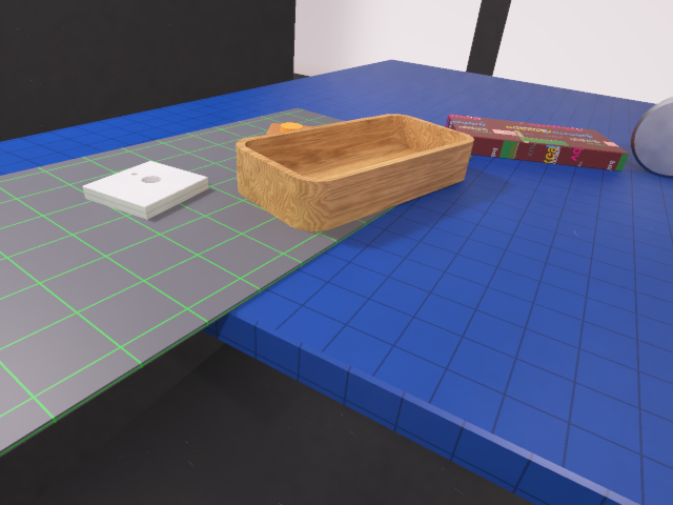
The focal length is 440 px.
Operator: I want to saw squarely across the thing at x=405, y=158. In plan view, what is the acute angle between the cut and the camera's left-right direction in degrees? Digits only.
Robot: 44
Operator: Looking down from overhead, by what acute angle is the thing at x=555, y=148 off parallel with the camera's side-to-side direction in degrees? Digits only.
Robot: 5
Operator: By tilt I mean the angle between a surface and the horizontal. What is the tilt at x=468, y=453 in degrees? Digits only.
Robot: 90
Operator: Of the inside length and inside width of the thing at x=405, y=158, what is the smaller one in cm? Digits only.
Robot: 8.9
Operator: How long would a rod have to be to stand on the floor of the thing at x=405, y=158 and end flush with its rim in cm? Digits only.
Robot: 3.1
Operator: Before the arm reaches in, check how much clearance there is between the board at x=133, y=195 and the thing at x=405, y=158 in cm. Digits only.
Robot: 2.3
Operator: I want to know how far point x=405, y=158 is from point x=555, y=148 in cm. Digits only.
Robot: 23.7
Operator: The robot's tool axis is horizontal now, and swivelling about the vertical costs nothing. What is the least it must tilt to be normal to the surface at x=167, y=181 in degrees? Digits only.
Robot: 90
